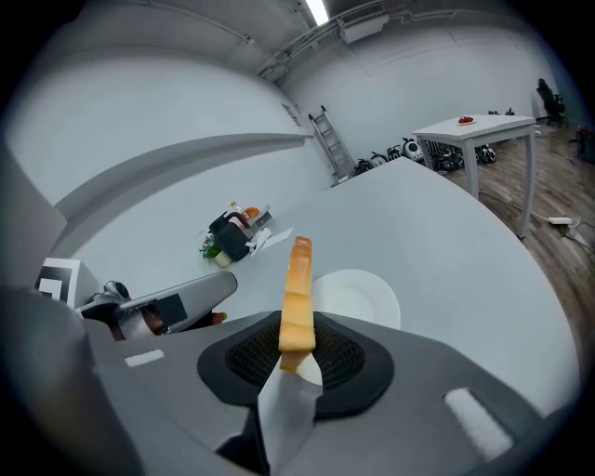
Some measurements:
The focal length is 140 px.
How far does the white plate @ column 363, row 300 lie from the point of view of this shot? No need to be exact.
Answer:
157 millimeters
How far back from the lens is the slice @ column 297, row 289? No need to be exact.
Answer:
106 millimeters
How much more remote from the camera is pixel column 335, row 169 than pixel column 184, row 151? No need to be exact.
Answer:
1997 millimeters
Is it the case that pixel column 331, row 125 is closer to the camera than pixel column 264, row 271?
Answer:
no
How far is pixel column 327, row 145 from me, looking through this camera? No need to be exact.
Answer:
2421 millimeters
